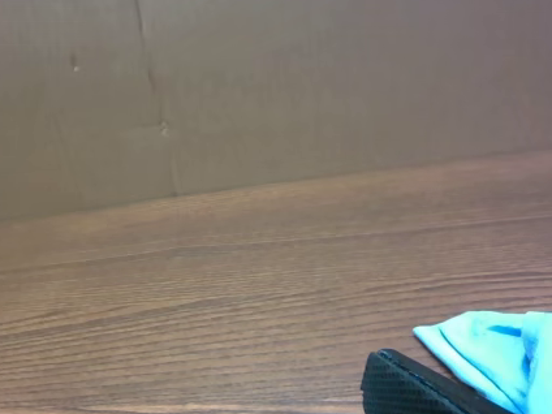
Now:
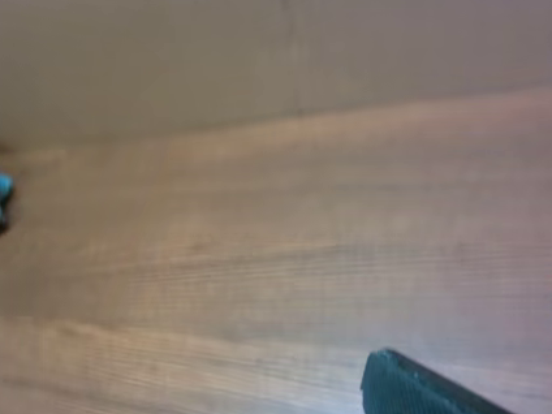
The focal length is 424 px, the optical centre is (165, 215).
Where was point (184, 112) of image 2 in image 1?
[59, 193]
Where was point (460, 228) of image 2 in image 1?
[319, 275]
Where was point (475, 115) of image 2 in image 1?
[325, 191]
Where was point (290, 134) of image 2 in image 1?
[163, 211]
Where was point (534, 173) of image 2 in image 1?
[377, 230]
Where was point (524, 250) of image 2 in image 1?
[377, 289]
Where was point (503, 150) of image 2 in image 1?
[349, 214]
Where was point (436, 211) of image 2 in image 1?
[297, 263]
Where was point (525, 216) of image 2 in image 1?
[374, 262]
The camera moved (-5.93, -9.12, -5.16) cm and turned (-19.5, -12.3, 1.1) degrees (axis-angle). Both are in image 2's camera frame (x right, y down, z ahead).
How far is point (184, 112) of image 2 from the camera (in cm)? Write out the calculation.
Match in image 1: (59, 193)
Lens distortion: small
With the camera's turn undone = (59, 193) rotated by (19.5, 12.3, -1.1) degrees = (147, 44)
Parallax in y = 44 - 112 = -68 px
Pixels from centre = 44 - 215 = -171 px
Depth = (focal length * move down - pixels from centre * move ahead) / parallax = (424 * (-9.12) - (-171) * (-5.16)) / (-68) = (-3866.88 - 882.36) / (-68) = -4749.24 / (-68) = 69.8 cm
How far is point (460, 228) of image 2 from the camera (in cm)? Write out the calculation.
Match in image 1: (319, 275)
Lens distortion: small
With the camera's turn undone = (319, 275) rotated by (19.5, 12.3, -1.1) degrees = (436, 123)
Parallax in y = 123 - 228 = -105 px
Pixels from centre = 123 - 215 = -92 px
Depth = (focal length * move down - pixels from centre * move ahead) / parallax = (424 * (-9.12) - (-92) * (-5.16)) / (-105) = (-3866.88 - 474.72) / (-105) = -4341.6 / (-105) = 41.3 cm
